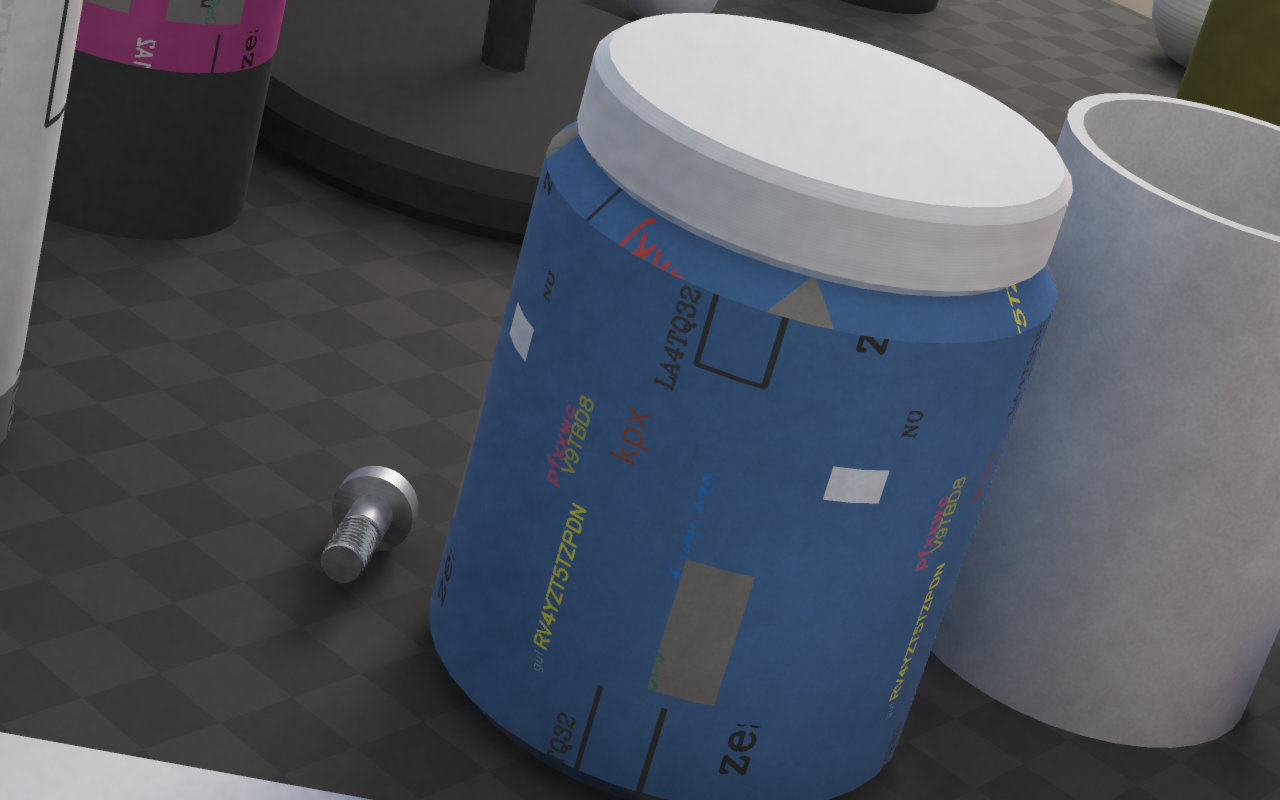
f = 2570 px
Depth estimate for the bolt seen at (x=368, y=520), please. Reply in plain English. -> Roughly 45.9 cm.
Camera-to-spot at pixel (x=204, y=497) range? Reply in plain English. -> Its depth is about 47.4 cm.
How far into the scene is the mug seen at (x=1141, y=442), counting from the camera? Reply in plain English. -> 45.4 cm or so.
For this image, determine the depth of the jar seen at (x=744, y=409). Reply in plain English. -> It's 38.4 cm away.
